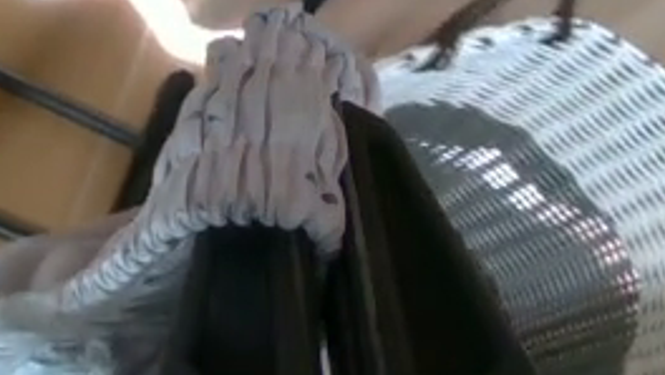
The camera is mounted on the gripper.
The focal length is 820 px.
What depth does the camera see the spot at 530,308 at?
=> 879 mm
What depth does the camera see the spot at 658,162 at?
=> 776 mm
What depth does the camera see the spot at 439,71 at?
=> 622 mm
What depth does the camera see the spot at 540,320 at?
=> 860 mm
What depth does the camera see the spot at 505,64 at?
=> 686 mm
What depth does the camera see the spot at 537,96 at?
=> 739 mm
